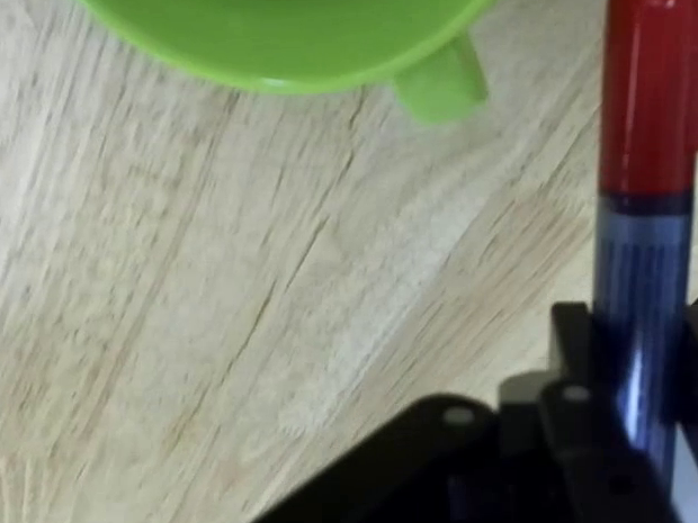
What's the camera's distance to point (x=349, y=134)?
28.0 cm.
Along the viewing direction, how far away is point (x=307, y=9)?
Somewhere near 17.2 cm.
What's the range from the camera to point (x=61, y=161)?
About 27.9 cm from the camera.
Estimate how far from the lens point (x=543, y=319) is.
I'd estimate 35.3 cm.
